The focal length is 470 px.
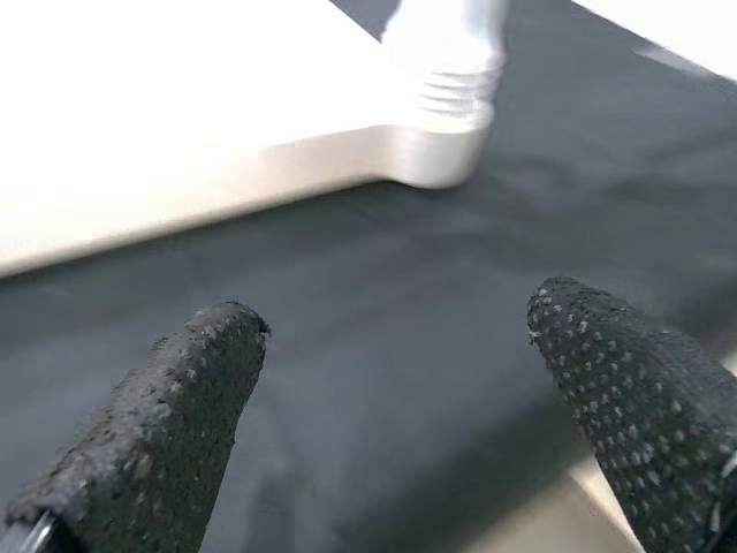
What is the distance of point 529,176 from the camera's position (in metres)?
0.28

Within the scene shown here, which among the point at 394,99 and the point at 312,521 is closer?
the point at 312,521

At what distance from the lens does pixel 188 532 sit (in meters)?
0.07

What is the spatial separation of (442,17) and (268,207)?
0.384 feet

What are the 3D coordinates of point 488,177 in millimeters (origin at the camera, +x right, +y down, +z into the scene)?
(67, -57, 273)

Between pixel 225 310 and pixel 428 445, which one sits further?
pixel 428 445

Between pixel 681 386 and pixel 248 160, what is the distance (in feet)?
0.61

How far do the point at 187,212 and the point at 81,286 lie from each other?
5.2 centimetres

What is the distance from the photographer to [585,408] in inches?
3.32

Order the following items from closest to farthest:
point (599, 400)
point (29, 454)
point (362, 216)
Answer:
point (599, 400), point (29, 454), point (362, 216)

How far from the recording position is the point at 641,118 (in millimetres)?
343

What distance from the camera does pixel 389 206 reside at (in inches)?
9.69

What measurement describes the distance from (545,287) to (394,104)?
157mm

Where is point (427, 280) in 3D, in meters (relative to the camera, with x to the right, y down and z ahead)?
(0.026, 0.002, 0.219)

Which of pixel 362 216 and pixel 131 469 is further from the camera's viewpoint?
pixel 362 216

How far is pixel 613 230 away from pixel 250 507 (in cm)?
22.5

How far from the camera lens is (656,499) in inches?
2.65

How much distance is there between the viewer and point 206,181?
0.20 meters

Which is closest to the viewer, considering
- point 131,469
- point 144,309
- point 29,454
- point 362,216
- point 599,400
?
point 131,469

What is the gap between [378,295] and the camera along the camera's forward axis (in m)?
0.21

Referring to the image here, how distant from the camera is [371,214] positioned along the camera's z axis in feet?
0.79

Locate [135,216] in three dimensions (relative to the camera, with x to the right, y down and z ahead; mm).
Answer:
(-100, -25, 196)

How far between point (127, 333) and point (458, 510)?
0.468 feet
